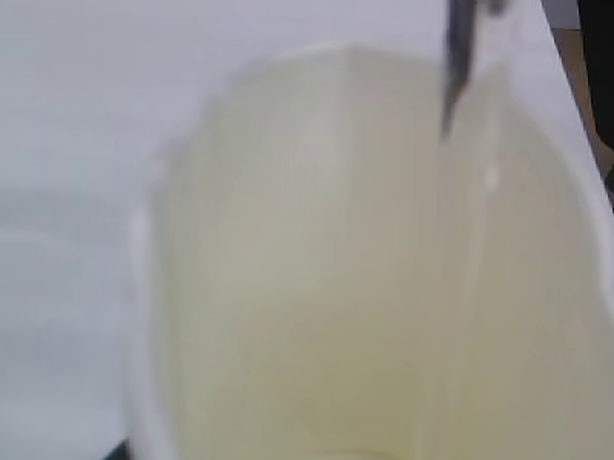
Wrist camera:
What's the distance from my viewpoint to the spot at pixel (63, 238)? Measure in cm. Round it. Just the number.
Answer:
26
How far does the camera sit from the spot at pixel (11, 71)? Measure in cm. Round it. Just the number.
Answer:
34
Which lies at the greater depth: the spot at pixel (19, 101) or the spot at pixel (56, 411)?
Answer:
spot at pixel (19, 101)
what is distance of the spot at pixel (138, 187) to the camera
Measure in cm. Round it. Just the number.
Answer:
29
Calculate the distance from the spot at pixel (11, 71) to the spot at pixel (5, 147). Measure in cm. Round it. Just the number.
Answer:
6
